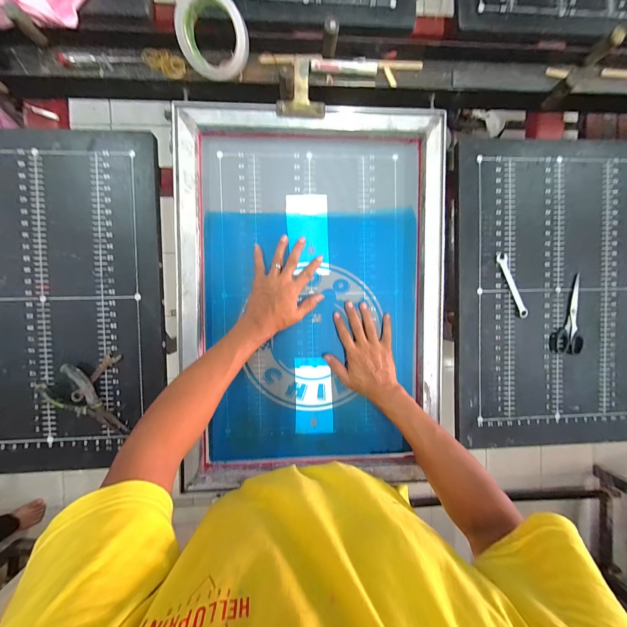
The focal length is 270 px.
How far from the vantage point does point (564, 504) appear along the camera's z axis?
4.942ft

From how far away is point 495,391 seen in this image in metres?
0.523

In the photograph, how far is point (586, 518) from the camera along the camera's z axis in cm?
151.4

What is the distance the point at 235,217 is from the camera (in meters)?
0.482

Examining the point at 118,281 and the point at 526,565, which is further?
the point at 118,281

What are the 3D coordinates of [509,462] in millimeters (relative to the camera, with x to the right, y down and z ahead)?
(1185, 901, 1609)

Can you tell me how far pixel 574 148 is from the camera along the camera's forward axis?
0.522 meters

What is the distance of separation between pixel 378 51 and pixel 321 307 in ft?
1.546

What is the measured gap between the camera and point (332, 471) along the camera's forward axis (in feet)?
1.214

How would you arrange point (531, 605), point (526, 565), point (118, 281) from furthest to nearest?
1. point (118, 281)
2. point (526, 565)
3. point (531, 605)

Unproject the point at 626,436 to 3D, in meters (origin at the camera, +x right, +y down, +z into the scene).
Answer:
(0.636, 0.250, 0.541)

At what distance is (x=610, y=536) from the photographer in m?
1.508

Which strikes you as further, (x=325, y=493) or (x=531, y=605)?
(x=325, y=493)

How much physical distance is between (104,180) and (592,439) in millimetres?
1056

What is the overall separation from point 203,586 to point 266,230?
1.503 ft

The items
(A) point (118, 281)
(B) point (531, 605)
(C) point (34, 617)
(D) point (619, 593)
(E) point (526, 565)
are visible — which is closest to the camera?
(C) point (34, 617)

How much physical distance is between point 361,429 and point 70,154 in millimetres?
714

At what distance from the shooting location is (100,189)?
0.468 m

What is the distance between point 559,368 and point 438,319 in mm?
286

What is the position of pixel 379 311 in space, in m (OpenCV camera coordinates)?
(0.126, -0.003, 0.504)

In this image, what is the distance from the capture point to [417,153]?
0.495 metres

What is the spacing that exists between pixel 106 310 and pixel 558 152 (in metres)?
0.903

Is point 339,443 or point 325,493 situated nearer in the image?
point 325,493
